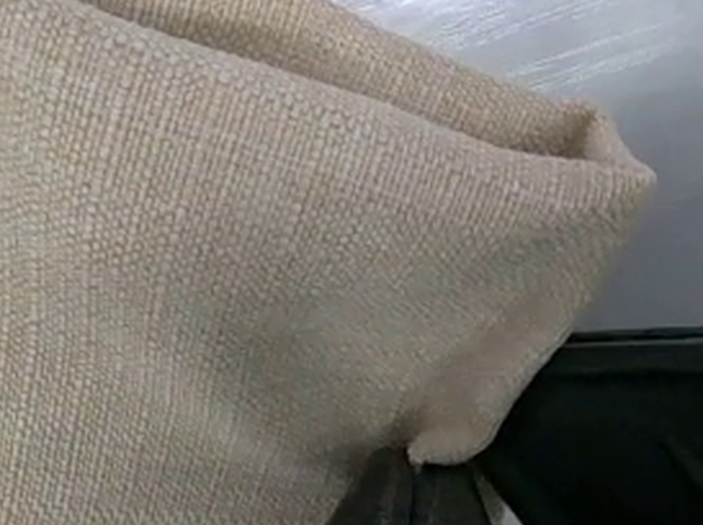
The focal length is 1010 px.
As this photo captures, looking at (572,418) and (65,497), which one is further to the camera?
(65,497)

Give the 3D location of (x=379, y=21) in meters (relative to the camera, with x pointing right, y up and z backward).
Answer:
(0.004, 0.031, -0.135)

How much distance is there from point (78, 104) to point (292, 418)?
0.05m

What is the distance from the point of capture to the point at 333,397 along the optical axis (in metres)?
0.14

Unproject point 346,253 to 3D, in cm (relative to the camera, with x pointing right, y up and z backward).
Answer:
(0.0, 0.1, -12.9)

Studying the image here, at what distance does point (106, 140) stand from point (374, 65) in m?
0.04

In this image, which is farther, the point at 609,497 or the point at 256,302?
the point at 256,302

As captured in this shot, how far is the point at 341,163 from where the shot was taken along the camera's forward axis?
4.93 inches

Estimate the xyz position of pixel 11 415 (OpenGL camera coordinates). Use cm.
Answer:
(-4.4, -2.0, -13.4)

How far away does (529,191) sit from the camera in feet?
0.41

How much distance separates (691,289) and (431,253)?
4.9cm

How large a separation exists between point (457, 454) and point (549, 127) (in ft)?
0.15

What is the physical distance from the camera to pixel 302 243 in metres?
0.13

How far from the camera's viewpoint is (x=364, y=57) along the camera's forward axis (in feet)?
0.43

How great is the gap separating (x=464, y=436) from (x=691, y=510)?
0.03 metres

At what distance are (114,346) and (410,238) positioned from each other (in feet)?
0.13

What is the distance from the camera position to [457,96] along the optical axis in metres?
0.14

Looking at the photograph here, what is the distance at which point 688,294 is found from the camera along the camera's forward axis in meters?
0.15

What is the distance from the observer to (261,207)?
0.13m

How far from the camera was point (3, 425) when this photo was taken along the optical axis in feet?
0.44
